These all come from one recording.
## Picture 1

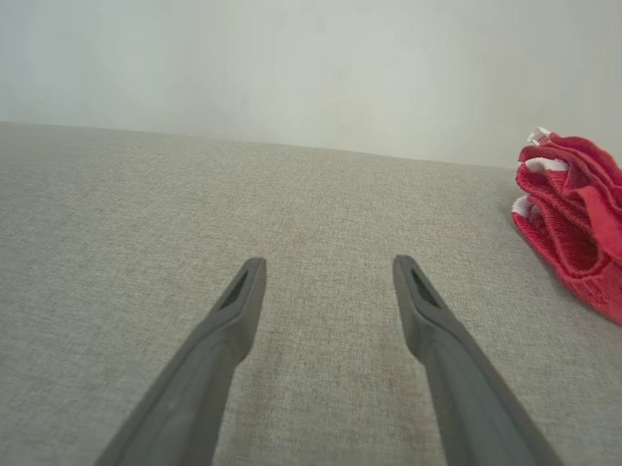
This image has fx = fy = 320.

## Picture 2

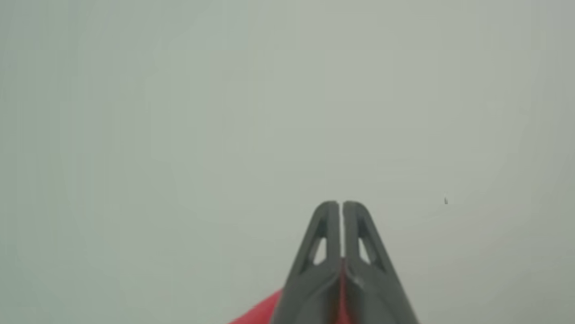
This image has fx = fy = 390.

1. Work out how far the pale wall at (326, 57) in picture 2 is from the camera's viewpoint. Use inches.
14.6 inches
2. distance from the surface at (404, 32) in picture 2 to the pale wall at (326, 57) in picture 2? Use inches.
3.0 inches
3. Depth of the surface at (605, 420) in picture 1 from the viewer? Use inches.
4.2 inches
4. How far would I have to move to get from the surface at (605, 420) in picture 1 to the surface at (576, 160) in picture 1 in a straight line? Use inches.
5.9 inches
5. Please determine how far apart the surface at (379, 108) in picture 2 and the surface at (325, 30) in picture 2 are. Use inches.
3.4 inches
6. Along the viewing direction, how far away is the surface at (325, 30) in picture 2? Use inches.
14.5 inches
